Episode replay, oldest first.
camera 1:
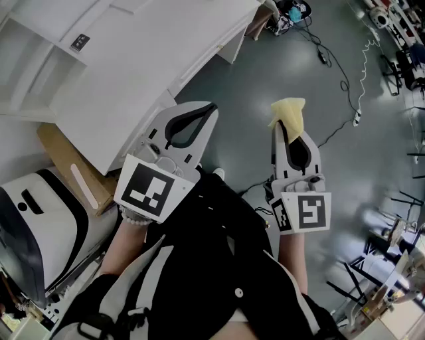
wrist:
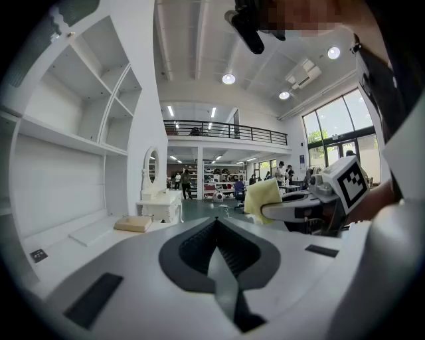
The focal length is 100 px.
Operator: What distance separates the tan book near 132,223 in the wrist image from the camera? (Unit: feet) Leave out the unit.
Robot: 1.6
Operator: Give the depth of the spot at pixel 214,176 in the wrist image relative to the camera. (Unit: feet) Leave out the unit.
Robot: 15.5
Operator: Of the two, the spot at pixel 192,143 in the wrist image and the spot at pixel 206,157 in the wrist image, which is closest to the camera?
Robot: spot at pixel 192,143 in the wrist image
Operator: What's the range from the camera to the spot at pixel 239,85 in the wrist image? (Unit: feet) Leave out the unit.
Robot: 14.8
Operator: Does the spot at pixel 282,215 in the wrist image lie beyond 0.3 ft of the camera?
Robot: yes
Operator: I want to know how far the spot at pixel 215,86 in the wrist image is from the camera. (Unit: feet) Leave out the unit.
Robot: 14.7
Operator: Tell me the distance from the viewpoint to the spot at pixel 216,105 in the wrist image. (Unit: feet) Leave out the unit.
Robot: 16.7
